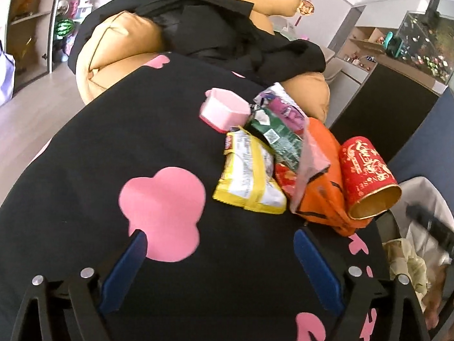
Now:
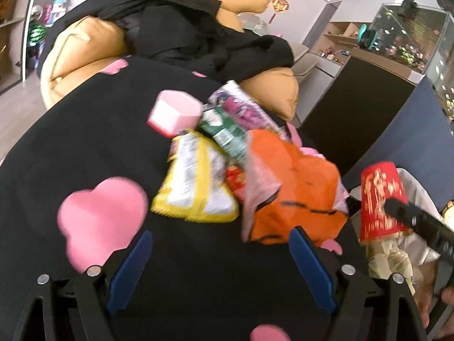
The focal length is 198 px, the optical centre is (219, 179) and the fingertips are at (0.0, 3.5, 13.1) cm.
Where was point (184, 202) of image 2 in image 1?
[244, 193]
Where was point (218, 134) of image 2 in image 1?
[267, 133]
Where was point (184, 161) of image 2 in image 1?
[240, 155]
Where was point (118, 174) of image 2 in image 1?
[175, 164]
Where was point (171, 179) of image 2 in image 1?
[230, 170]
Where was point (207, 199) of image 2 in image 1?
[263, 191]
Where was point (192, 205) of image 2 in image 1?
[250, 196]
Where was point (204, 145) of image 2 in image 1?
[255, 142]
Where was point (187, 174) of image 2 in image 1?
[244, 167]
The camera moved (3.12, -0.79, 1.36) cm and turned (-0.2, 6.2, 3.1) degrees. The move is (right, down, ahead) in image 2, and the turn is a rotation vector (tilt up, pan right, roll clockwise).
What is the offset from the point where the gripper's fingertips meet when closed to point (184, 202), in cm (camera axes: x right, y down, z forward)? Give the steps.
Same point in image 1: (244, 193)
Lens distortion: small
Corrected for the turn = (244, 193) rotated by (0.2, -6.2, -3.1) degrees = (223, 191)
Disparity in x = 223 - 184 = 39 px
Pixels from centre = 223 - 219 = 4 px
Depth = (focal length * move right - pixels from centre * move ahead) / disparity = (198 * 3.12 - 4 * 1.36) / 39 = (617.76 - 5.44) / 39 = 612.32 / 39 = 15.7 cm
Right of the camera = (x - centre x) * depth / focal length = (184 - 219) * 15.7 / 198 = -2.8 cm
Down from the camera = (y - centre y) * depth / focal length = (202 - 179) * 15.7 / 198 = 1.8 cm
From the fingertips = (right, down, depth) - fingertips = (-2.8, 1.8, 15.7) - (0.0, 3.5, 13.1) = (-2.8, -1.7, 2.6) cm
Between the fingers? no
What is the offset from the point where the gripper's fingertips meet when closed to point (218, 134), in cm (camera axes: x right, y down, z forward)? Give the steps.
Same point in image 1: (267, 133)
Lens distortion: too large to triangulate
Depth by eye ~ 22.8 cm
Right of the camera = (x - centre x) * depth / focal length = (218 - 219) * 22.8 / 198 = -0.1 cm
Down from the camera = (y - centre y) * depth / focal length = (134 - 179) * 22.8 / 198 = -5.2 cm
From the fingertips = (right, down, depth) - fingertips = (-0.1, -5.2, 22.8) - (0.0, 3.5, 13.1) = (-0.1, -8.7, 9.7) cm
Between the fingers? no
